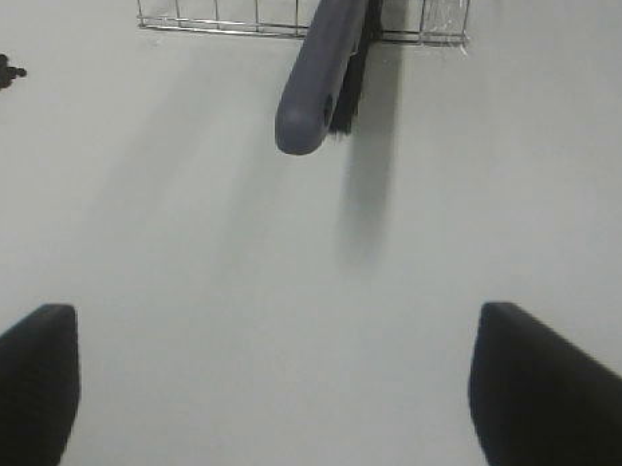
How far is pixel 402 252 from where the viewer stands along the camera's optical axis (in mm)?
445

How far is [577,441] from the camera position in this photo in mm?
90

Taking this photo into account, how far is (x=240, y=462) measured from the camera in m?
0.36

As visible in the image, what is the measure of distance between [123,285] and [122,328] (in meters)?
0.03

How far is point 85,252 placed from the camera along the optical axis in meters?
0.44

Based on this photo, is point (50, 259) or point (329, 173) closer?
point (50, 259)

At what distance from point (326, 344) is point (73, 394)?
0.969ft

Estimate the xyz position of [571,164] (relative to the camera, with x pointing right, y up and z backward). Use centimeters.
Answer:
(18.7, 5.0, -49.3)

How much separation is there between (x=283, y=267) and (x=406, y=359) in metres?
0.10

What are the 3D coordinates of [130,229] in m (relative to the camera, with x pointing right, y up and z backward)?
(-0.123, 0.002, -0.455)

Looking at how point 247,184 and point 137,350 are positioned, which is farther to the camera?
point 247,184

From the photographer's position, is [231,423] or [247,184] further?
[247,184]

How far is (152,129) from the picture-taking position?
0.52m

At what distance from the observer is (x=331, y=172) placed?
48.7 cm

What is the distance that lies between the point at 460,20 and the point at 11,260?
1.396ft

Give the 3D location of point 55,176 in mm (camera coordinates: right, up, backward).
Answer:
(-188, 42, -485)

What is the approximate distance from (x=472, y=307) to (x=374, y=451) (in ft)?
0.36

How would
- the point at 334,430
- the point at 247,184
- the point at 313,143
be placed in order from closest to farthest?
the point at 313,143 < the point at 334,430 < the point at 247,184

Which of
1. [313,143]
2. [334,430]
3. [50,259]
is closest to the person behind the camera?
[313,143]

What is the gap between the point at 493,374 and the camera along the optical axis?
0.11m

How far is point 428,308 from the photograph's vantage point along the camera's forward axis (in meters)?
0.42

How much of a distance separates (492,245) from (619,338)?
0.291 ft

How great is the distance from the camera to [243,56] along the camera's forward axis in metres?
0.57
